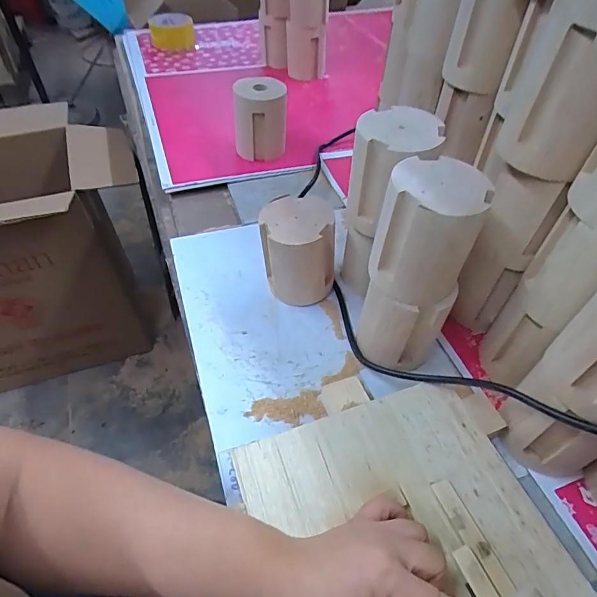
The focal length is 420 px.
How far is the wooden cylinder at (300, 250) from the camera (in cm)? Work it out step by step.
Edge pixels: (296, 196), (296, 306)
Actual span ≈ 12.1 cm
Span in the image = 306 - 196 = 110 px
Depth = focal length * actual span / span in the image = 420 * 12.1 / 110 = 46.2 cm
